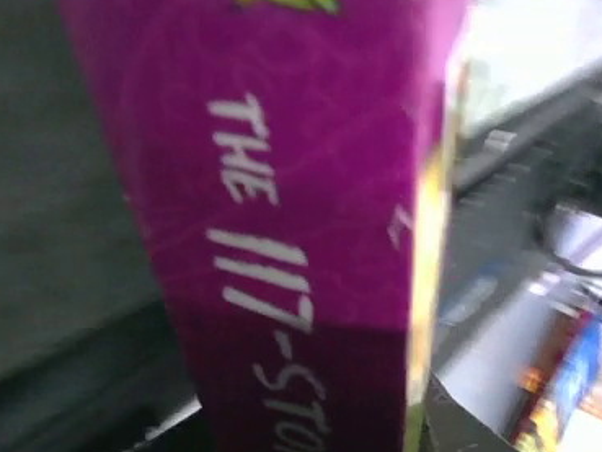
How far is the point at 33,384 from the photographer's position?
0.129 meters

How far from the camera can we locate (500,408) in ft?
2.067

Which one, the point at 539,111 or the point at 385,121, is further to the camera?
the point at 539,111

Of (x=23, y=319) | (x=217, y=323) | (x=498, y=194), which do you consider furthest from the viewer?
(x=498, y=194)

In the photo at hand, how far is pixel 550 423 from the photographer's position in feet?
2.202

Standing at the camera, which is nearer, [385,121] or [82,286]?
[385,121]

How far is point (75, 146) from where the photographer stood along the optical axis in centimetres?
11.7

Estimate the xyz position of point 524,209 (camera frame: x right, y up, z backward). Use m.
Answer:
(0.134, 0.010, -0.373)

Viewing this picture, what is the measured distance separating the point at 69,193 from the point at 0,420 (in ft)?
0.153

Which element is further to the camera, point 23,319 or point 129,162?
point 23,319

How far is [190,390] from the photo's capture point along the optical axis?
17.4 centimetres

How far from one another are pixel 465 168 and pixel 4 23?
0.727 feet

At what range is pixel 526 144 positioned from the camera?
1.162 feet

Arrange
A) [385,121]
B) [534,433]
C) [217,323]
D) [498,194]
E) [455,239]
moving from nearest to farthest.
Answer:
[385,121], [217,323], [455,239], [498,194], [534,433]

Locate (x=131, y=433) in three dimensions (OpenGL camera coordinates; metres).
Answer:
(-0.042, -0.051, -0.159)

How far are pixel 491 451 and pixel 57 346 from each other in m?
0.089

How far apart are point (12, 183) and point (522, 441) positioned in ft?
2.059

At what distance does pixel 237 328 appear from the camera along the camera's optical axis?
0.066m

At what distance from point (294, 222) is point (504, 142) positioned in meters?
0.288

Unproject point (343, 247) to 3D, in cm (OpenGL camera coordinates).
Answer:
(0.4, -0.2, -5.5)

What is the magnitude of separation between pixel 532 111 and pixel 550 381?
41.5 centimetres

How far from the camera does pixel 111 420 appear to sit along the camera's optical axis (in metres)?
0.151

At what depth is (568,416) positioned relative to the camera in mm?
729
